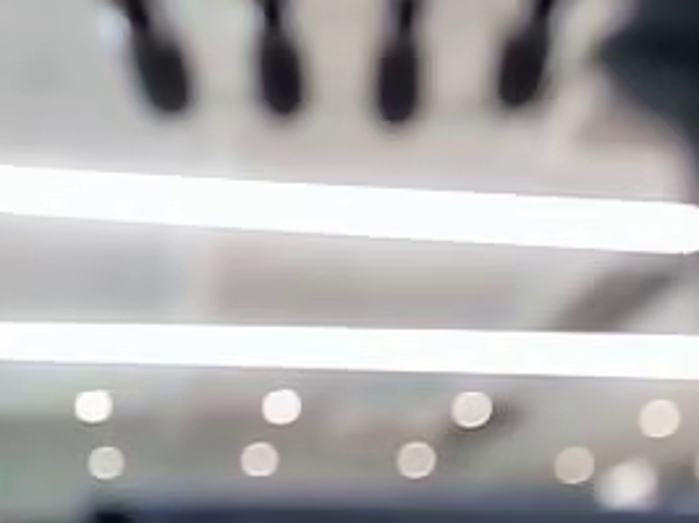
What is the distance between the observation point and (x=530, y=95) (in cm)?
19.5

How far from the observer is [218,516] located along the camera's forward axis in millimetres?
191

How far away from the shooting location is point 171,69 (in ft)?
0.648

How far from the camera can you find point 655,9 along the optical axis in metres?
0.094
